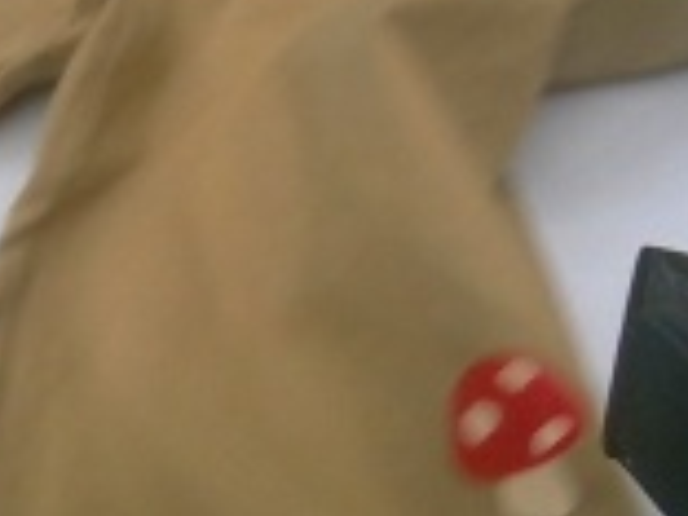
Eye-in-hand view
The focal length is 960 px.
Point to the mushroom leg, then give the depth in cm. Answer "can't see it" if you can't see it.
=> (x=266, y=452), 18.9 cm
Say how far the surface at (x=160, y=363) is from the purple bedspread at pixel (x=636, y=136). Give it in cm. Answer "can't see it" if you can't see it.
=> can't see it
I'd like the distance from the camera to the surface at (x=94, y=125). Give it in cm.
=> approximately 23.4 cm
